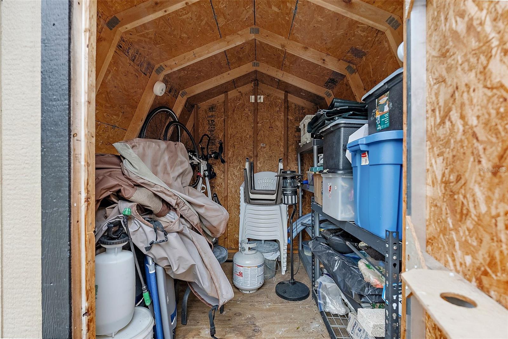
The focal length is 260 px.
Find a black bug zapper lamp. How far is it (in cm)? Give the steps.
Pixel: (291, 199)
Endpoints: (289, 170), (292, 300)
Apparent size = sqrt((292 - 289)^2 + (300 - 170)^2) = 130 px
True size ≈ 107.3 cm
Depth = focal length * true size / apparent size = 260 * 107.3 / 130 = 214.6 cm
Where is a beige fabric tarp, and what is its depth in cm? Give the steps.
Pixel: (177, 199)
Endpoints: (116, 143), (226, 301)
Apparent size = sqrt((226 - 116)^2 + (301 - 143)^2) = 193 px
True size ≈ 117.5 cm
Depth = focal length * true size / apparent size = 260 * 117.5 / 193 = 158.3 cm
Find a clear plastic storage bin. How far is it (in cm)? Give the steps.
Pixel: (338, 195)
Endpoints: (335, 172), (342, 219)
Apparent size = sqrt((342 - 335)^2 + (219 - 172)^2) = 48 px
True size ≈ 25.7 cm
Depth = focal length * true size / apparent size = 260 * 25.7 / 48 = 139.2 cm
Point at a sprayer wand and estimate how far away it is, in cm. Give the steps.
Pixel: (143, 284)
Endpoints: (124, 208), (152, 312)
Apparent size = sqrt((152 - 124)^2 + (312 - 208)^2) = 108 px
True size ≈ 59.0 cm
Depth = focal length * true size / apparent size = 260 * 59.0 / 108 = 142.0 cm
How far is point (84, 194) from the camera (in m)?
0.962
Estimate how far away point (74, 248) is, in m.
0.937
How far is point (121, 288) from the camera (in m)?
1.244
